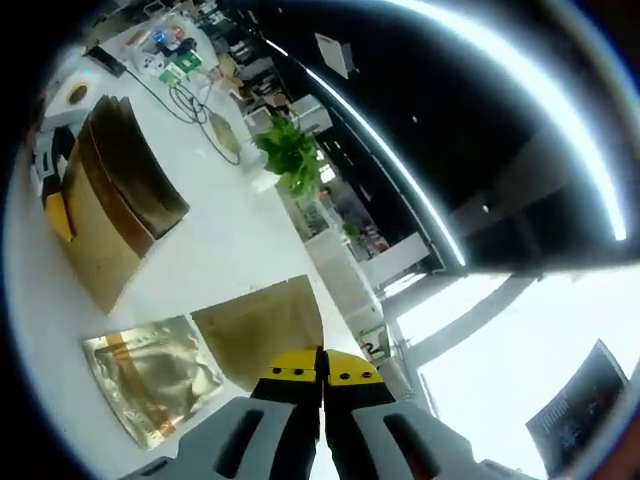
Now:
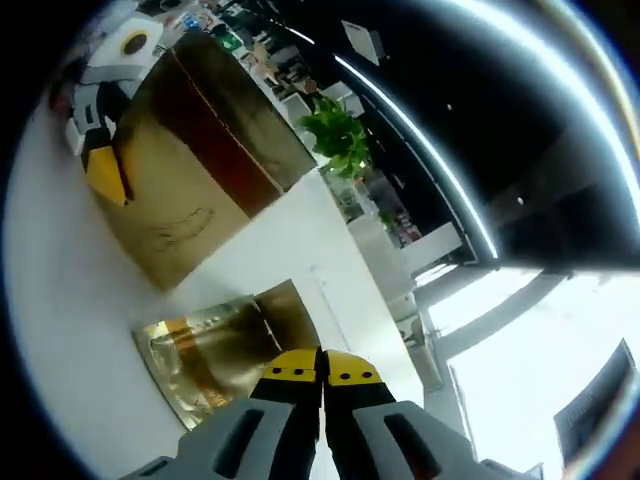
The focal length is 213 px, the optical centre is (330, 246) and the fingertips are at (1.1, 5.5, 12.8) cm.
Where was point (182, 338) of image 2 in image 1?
[119, 351]
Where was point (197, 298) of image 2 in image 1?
[132, 316]
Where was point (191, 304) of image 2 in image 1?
[128, 321]
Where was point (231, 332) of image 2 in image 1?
[161, 348]
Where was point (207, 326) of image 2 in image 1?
[139, 342]
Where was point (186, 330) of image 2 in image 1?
[122, 345]
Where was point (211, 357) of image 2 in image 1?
[144, 369]
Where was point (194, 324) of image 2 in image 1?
[128, 340]
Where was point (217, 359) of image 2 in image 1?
[149, 371]
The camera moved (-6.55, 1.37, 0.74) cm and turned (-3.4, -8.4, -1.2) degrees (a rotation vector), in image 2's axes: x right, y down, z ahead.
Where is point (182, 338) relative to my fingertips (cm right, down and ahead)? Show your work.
Match in image 1: (119, 351)
Lens distortion: too large to triangulate
Estimated depth ≈ 13.4 cm
Right of the camera ≈ -12.4 cm
Down from the camera ≈ 7.7 cm
From the fingertips = (right, down, depth) − fingertips = (-12.4, 7.7, 13.4) − (1.1, 5.5, 12.8) = (-13.5, 2.2, 0.6) cm
If I closed now, would that point be between the fingertips? no
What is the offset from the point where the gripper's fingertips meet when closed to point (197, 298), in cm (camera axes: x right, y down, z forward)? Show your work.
Match in image 1: (132, 316)
Lens distortion: too large to triangulate
Estimated depth ≈ 17.7 cm
Right of the camera ≈ -13.2 cm
Down from the camera ≈ 5.1 cm
From the fingertips = (right, down, depth) − fingertips = (-13.2, 5.1, 17.7) − (1.1, 5.5, 12.8) = (-14.3, -0.4, 4.9) cm
If I closed now, would that point be between the fingertips? no
